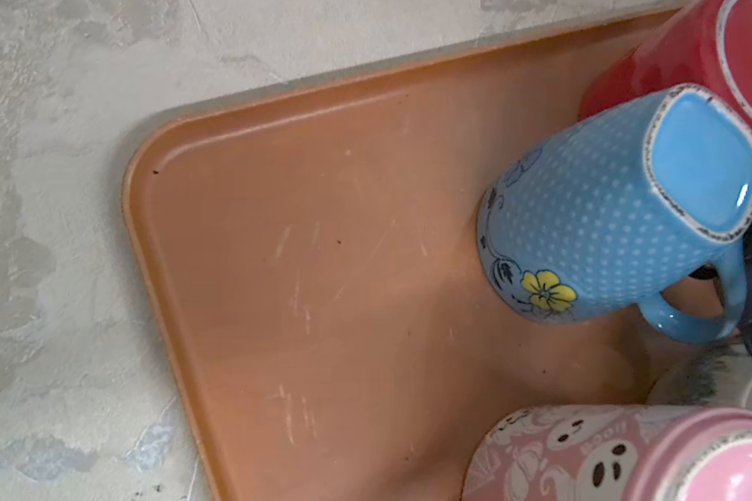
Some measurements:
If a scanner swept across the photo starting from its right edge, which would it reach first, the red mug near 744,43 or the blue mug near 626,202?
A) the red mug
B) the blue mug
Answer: A
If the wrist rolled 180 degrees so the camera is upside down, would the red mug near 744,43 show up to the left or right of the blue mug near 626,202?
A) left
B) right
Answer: A
